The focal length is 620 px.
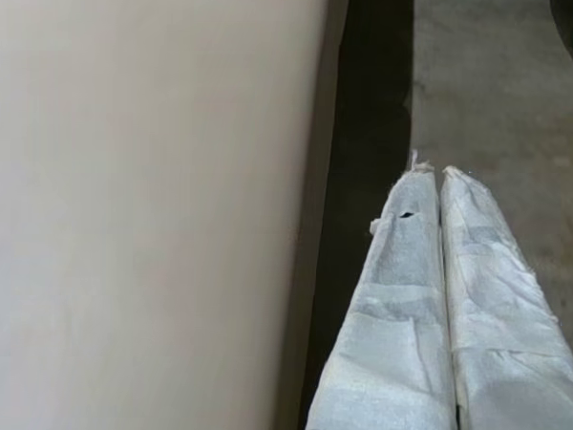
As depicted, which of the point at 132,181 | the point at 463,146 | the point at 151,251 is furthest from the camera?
the point at 463,146

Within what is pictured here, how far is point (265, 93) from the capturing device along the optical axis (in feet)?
1.385

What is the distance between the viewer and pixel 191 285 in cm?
33.0

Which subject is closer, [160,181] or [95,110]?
[160,181]

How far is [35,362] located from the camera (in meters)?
0.307

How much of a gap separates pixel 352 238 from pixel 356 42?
42.3 cm

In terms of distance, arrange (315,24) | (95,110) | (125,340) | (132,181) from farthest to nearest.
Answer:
(315,24) → (95,110) → (132,181) → (125,340)

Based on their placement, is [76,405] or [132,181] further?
[132,181]

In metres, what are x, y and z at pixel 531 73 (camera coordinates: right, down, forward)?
(0.425, -0.247, 1.028)

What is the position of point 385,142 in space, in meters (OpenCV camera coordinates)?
(0.156, -0.112, 0.960)

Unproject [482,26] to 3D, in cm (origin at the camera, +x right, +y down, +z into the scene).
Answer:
(36.3, -35.0, 110.8)

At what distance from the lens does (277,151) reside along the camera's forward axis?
392 mm

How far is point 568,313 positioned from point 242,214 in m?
0.575

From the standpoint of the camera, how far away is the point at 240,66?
437 millimetres

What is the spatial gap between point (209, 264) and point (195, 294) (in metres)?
0.020

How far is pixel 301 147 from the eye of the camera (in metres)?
0.401

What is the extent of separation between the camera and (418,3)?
1.161 m

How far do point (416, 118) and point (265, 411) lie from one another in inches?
30.19

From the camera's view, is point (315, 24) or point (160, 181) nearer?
point (160, 181)

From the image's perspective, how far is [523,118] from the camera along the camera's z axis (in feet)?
3.172

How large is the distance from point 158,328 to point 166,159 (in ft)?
0.371

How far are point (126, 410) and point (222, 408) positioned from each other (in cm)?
4.2

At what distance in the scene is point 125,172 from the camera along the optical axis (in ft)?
1.236
